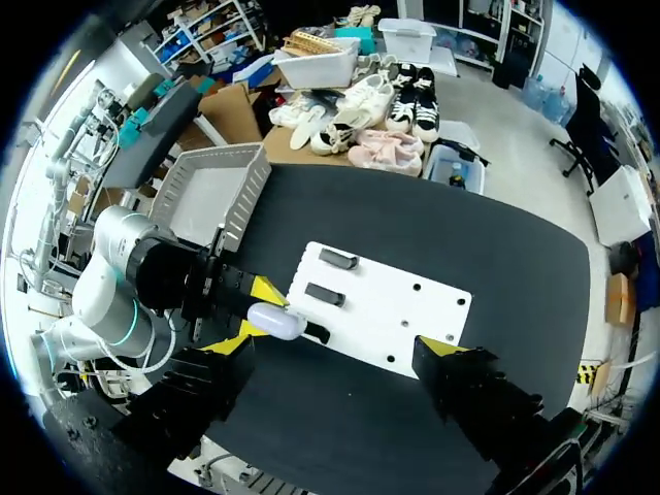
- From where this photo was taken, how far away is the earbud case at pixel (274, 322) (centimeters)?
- Around 17.0 cm
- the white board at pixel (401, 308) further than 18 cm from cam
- Yes
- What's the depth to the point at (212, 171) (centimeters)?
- Around 52.3 cm
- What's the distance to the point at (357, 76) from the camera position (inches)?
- Around 31.6 in
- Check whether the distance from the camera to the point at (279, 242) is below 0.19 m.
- No
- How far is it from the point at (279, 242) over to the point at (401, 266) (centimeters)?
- Around 22.9 cm
